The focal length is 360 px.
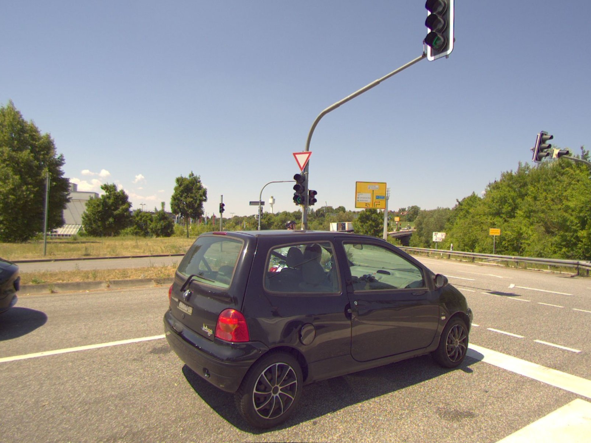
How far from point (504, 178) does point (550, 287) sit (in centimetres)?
3816

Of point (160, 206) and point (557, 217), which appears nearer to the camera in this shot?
point (557, 217)

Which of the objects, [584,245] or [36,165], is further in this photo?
[584,245]

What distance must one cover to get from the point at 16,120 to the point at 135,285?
20.6 metres

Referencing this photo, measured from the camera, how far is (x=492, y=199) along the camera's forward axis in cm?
4265

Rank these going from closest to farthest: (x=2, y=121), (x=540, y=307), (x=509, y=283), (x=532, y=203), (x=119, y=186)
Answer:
1. (x=540, y=307)
2. (x=509, y=283)
3. (x=2, y=121)
4. (x=532, y=203)
5. (x=119, y=186)

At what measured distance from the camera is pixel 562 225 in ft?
94.8

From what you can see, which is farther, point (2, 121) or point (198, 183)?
point (198, 183)

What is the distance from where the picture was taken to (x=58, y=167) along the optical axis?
23.0 m

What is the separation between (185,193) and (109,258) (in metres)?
31.6

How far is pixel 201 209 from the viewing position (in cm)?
4509

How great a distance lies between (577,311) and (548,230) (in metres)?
29.2

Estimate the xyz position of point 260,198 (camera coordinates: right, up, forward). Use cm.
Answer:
(-328, 202, 3379)

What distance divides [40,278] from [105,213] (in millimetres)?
35973

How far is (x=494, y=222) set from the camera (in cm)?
3866

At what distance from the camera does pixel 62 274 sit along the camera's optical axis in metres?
7.60

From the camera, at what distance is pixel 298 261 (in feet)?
10.7

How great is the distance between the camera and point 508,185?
40.9 metres

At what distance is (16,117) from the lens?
21.8 m

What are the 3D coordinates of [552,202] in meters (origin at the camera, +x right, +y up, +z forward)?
(21.53, 1.50, 31.14)

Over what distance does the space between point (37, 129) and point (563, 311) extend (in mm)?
28309

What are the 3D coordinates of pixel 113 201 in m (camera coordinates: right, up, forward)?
(-20.65, 2.24, 40.71)

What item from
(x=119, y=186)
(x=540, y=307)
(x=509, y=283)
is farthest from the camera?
(x=119, y=186)
